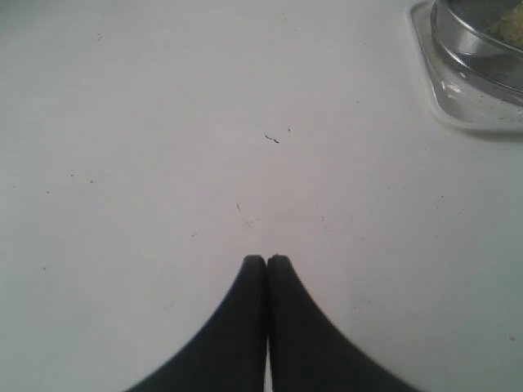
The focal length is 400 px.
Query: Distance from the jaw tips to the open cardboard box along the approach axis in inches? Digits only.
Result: Not in view.
